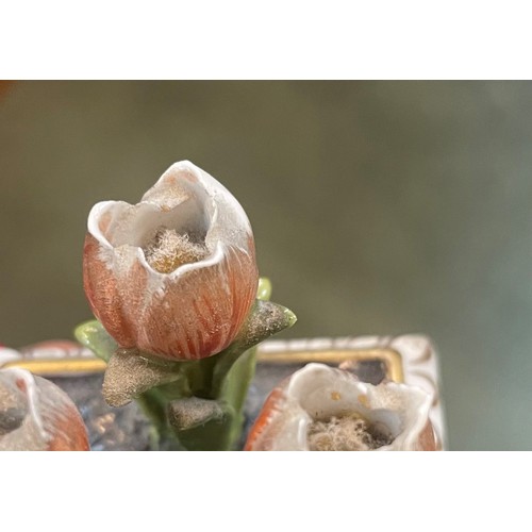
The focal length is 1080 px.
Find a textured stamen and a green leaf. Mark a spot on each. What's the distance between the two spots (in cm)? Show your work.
Textured stamen: at (345, 434), depth ≈ 13.7 cm
Green leaf: at (96, 338), depth ≈ 13.7 cm
Difference in the image plane ≈ 3.4 cm
Depth difference = 13.7 - 13.7 = 0.0 cm
Straight-line distance = √(difference in the image plane² + depth difference²) = √(3.4² + 0.0²) = 3.4 cm
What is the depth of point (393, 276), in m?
0.170
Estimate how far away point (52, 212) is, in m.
0.169
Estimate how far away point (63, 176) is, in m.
0.171
